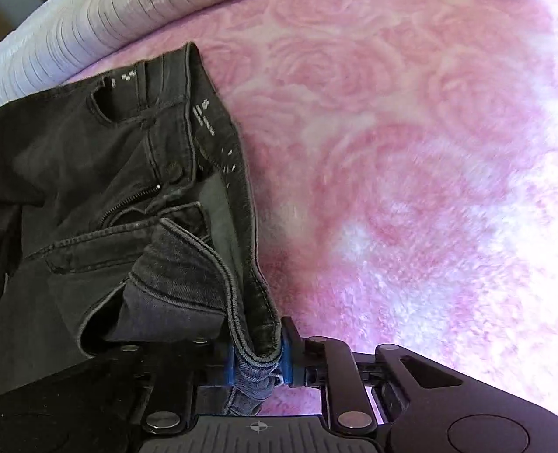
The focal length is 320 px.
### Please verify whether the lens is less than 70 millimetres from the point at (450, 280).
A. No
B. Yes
A

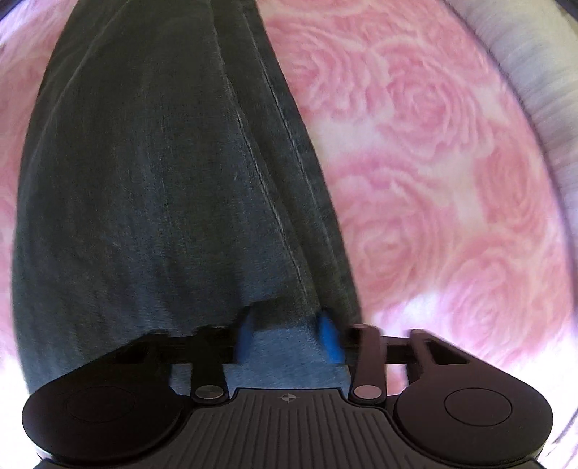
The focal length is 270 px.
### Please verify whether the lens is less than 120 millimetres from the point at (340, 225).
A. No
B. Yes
A

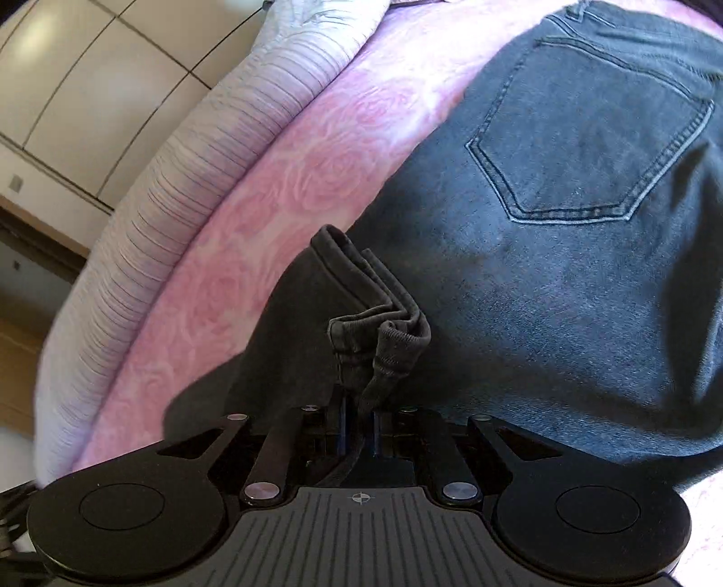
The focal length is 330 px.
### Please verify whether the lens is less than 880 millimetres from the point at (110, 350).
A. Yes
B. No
A

